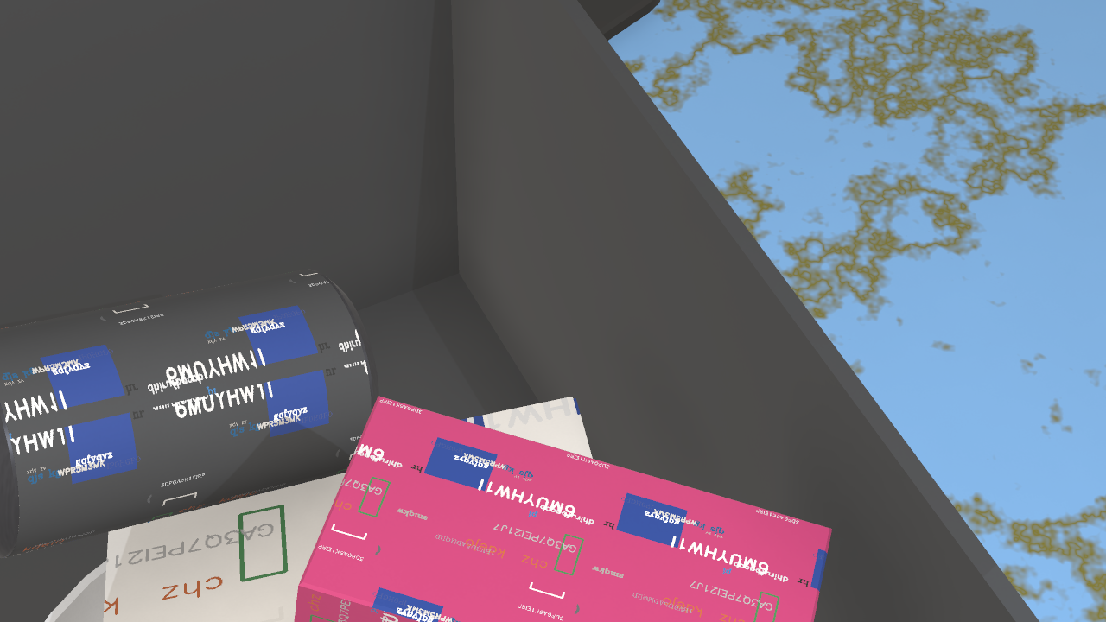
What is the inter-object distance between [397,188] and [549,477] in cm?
26.5

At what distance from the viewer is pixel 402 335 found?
862mm

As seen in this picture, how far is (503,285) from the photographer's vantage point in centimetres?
83.2

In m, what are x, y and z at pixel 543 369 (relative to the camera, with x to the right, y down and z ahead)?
(-0.003, 0.022, 0.821)

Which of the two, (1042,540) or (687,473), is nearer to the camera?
(687,473)

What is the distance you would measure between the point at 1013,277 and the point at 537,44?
28.0 cm

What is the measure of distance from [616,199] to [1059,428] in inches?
9.84

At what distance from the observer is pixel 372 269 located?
85.5 centimetres

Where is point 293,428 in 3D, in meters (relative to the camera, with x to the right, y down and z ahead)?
(-0.078, 0.035, 0.653)

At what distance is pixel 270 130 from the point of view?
2.534 feet

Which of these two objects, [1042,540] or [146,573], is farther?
[1042,540]

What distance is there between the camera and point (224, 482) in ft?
2.132

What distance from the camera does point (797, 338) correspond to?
1.942 feet

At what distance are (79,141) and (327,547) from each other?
0.234 metres

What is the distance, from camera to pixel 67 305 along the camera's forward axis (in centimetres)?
78.8

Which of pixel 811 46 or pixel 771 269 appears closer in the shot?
pixel 771 269

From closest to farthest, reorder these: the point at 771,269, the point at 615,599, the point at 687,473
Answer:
the point at 615,599
the point at 771,269
the point at 687,473

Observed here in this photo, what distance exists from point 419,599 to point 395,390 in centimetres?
29.8

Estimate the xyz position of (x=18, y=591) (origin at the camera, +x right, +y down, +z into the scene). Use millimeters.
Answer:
(-194, 102, 785)

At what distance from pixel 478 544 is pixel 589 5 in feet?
1.496

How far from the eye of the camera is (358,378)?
661 millimetres

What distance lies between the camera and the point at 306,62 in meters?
0.756

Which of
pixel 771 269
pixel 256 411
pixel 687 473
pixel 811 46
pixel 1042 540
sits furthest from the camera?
pixel 811 46
